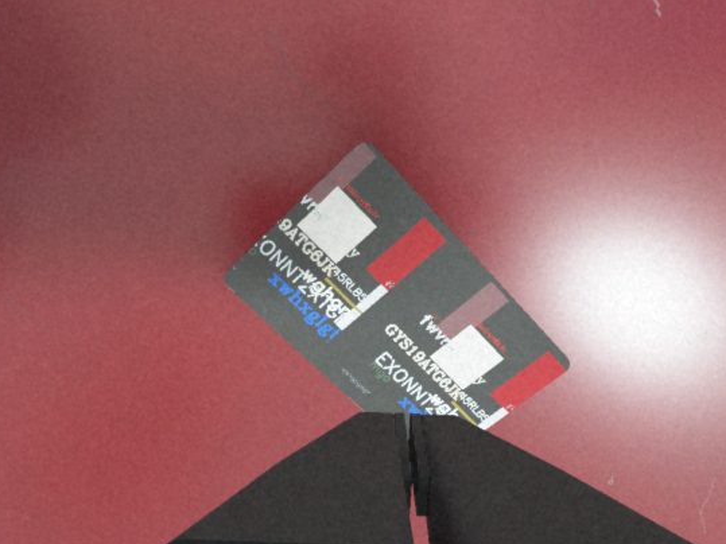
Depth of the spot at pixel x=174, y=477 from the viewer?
Approximately 16.8 cm
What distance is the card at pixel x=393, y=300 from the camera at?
Approximately 14.7 cm
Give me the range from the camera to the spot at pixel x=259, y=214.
Approximately 14.0 cm
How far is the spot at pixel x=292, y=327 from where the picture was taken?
Approximately 15.0 cm
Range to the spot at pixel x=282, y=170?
Approximately 13.6 cm
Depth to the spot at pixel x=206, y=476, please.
Approximately 16.8 cm
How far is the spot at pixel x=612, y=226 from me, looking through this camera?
Approximately 14.1 cm
